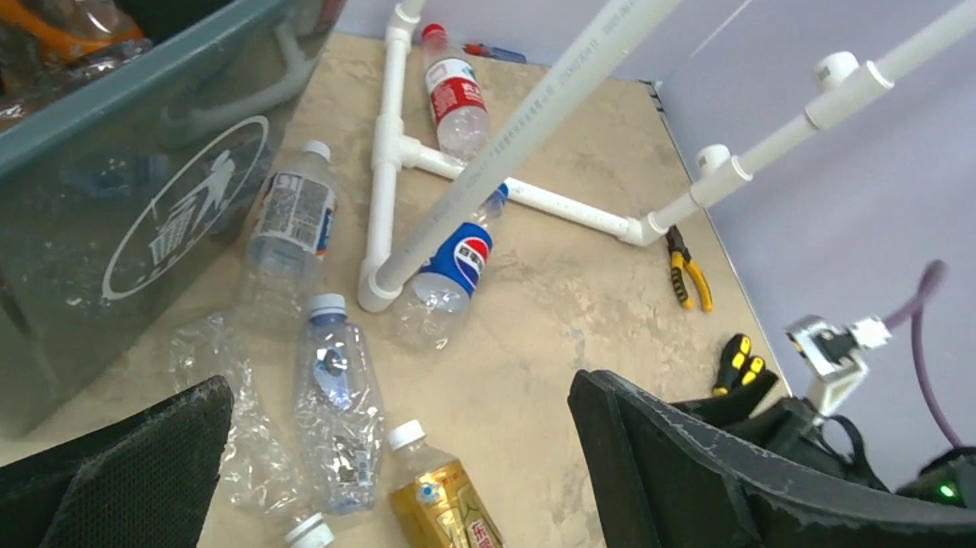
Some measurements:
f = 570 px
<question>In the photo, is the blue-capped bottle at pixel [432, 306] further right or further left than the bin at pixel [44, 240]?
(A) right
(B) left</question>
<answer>(A)</answer>
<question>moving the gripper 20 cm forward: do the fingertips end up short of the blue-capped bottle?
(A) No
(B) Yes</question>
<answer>(B)</answer>
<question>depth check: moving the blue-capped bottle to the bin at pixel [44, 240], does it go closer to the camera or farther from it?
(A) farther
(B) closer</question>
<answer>(B)</answer>
